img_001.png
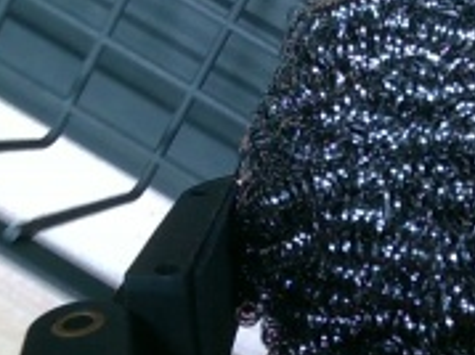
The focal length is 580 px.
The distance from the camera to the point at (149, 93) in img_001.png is 180 mm.
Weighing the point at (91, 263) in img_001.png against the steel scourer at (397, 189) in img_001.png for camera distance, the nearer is the steel scourer at (397, 189) in img_001.png.
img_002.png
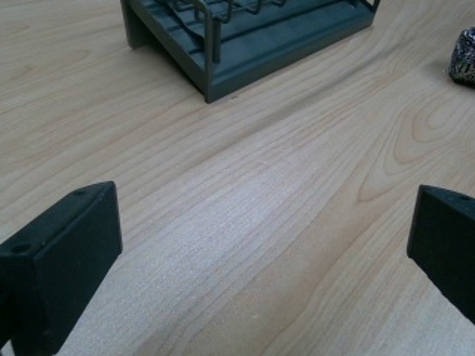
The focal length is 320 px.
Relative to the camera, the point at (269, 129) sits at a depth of 203 mm.
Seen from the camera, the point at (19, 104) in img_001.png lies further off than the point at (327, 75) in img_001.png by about 124 mm.
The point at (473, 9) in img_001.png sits 76 mm from the camera.
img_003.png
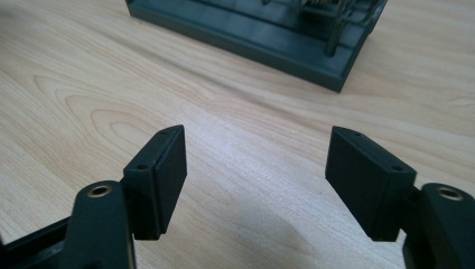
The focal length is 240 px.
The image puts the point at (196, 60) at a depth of 212 mm.
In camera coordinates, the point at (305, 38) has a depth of 195 mm.
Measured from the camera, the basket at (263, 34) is 204 mm away.
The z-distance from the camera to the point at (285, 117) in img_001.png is 79 mm.
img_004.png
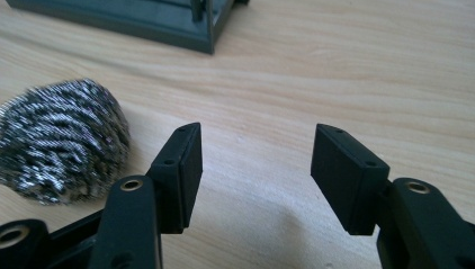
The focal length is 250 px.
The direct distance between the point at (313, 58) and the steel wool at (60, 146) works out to 177 mm.
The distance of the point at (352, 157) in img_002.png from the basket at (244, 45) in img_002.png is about 115 mm.
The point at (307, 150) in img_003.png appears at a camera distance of 155 mm.
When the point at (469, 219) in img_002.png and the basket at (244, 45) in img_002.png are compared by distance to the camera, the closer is the point at (469, 219) in img_002.png.
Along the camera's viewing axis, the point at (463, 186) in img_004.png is 128 mm out.
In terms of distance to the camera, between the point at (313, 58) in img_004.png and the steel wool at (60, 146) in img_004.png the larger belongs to the point at (313, 58) in img_004.png.
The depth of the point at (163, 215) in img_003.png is 75 mm.
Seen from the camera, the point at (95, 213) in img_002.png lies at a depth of 78 mm.
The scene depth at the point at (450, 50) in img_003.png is 218 mm.
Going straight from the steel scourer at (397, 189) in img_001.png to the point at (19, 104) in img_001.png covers 161 mm.
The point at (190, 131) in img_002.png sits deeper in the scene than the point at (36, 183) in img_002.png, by 37 mm.
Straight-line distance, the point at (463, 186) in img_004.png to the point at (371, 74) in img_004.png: 93 mm.
